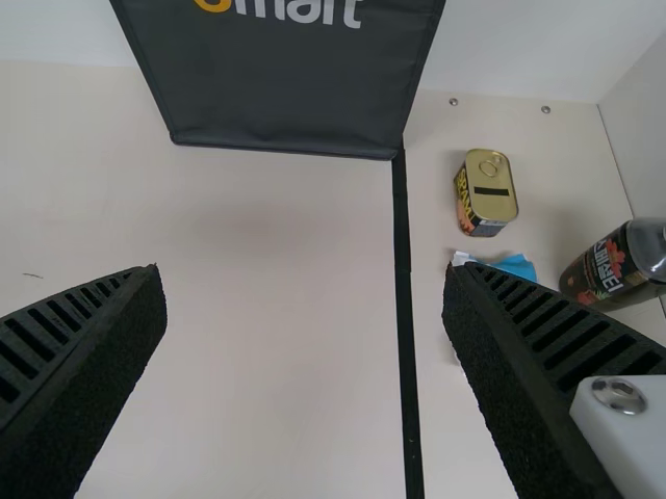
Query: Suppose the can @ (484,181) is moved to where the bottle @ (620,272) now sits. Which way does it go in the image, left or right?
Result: right
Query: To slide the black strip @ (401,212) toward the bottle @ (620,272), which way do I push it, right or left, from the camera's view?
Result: right
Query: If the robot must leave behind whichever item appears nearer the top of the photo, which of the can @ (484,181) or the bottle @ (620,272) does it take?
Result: the bottle
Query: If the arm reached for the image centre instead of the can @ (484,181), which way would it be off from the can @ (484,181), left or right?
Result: left
